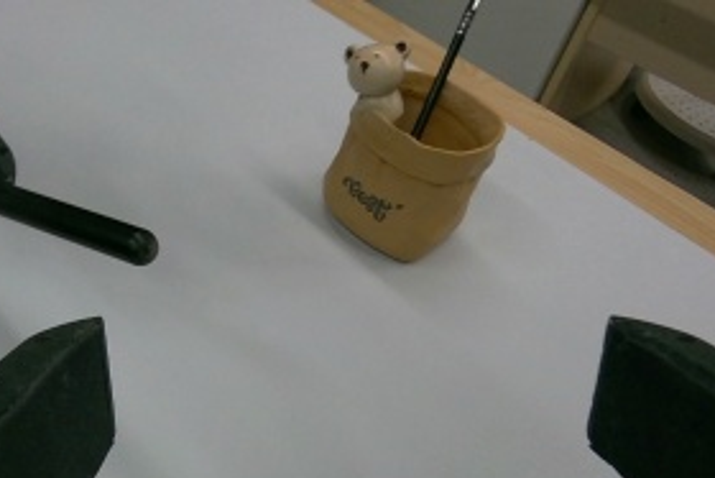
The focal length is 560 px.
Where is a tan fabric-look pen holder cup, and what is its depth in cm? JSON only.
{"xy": [412, 175], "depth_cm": 27.4}
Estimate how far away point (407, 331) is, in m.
0.289
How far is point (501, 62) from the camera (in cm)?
143.5
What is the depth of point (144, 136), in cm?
35.9
